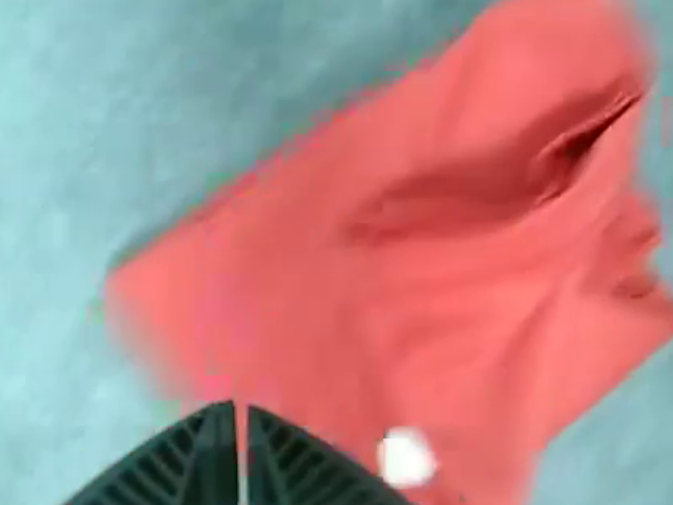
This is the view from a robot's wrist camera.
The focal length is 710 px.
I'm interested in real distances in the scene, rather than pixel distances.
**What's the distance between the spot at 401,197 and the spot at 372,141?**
0.8 inches

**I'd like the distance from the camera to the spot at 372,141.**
9.3 inches

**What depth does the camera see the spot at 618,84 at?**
9.4 inches

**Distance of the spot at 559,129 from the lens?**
9.3 inches

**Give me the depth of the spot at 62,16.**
9.8 inches

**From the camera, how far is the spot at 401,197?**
9.5 inches

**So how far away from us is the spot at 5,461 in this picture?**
9.7 inches

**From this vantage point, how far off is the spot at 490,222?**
9.6 inches

